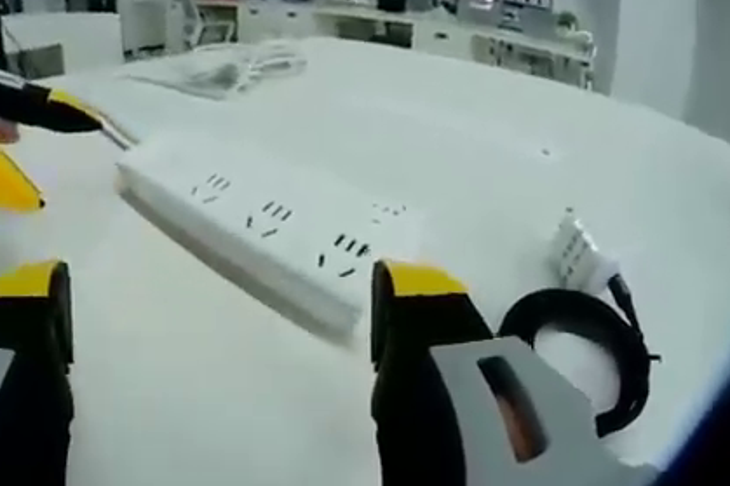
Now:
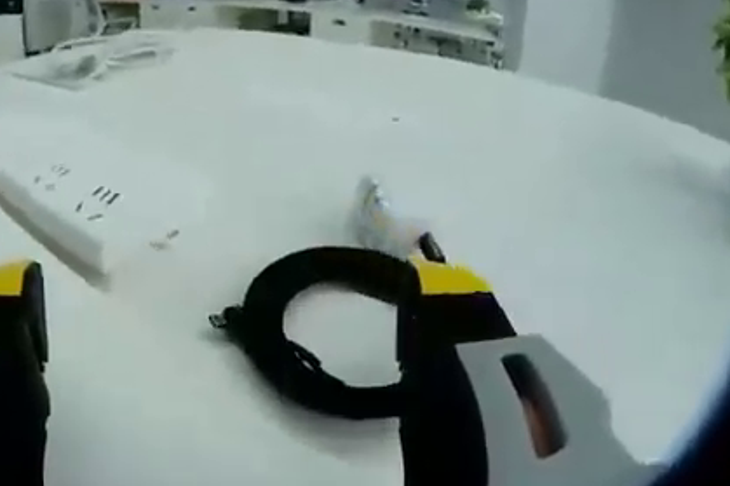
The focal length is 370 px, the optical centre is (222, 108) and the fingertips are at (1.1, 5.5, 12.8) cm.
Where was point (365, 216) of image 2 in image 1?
[569, 258]
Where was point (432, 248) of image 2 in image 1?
[621, 288]
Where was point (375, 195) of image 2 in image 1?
[583, 240]
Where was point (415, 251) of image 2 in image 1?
[606, 291]
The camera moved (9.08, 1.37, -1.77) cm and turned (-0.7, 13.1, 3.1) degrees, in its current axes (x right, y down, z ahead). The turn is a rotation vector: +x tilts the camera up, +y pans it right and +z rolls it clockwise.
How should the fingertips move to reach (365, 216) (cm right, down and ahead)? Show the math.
Same point in image 1: (569, 258)
Lens distortion: too large to triangulate
Estimated depth ≈ 18.7 cm
Right of the camera ≈ 7.9 cm
Down from the camera ≈ 6.0 cm
From the fingertips = (right, down, depth) - fingertips = (7.9, 6.0, 18.7) - (1.1, 5.5, 12.8) = (6.8, 0.5, 5.9) cm
Between the fingers? no
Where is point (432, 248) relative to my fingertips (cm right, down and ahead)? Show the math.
Same point in image 1: (621, 288)
Lens distortion: too large to triangulate
Estimated depth ≈ 15.1 cm
Right of the camera ≈ 10.4 cm
Down from the camera ≈ 6.9 cm
From the fingertips = (right, down, depth) - fingertips = (10.4, 6.9, 15.1) - (1.1, 5.5, 12.8) = (9.3, 1.4, 2.3) cm
Between the fingers? no
